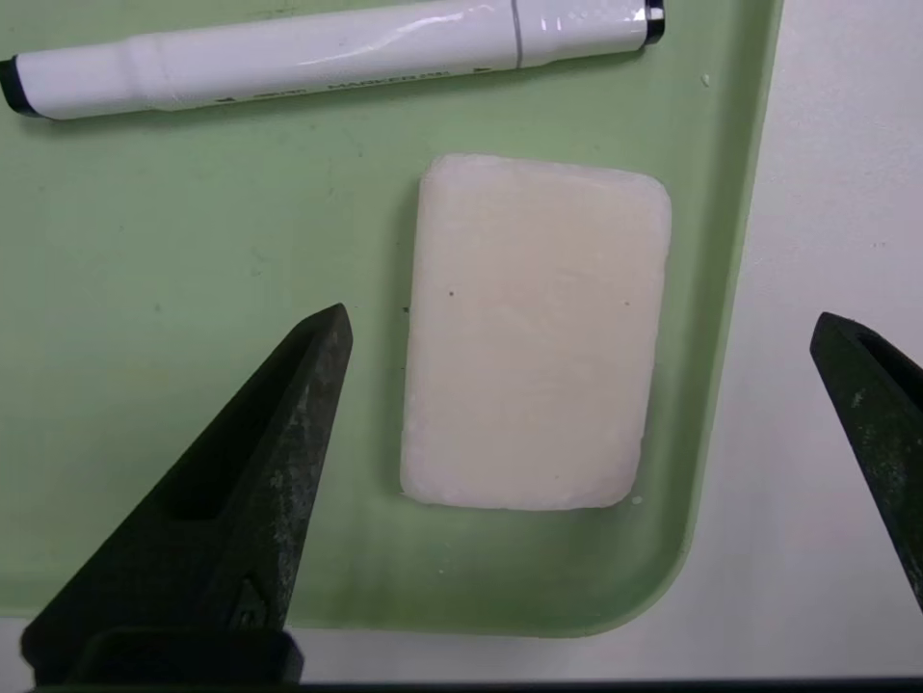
**Is the soap bar's width under 8 centimetres? Yes or no?**
yes

**Whats the length of the soap bar
Roughly is fine. Don't use digits.**
eight centimetres

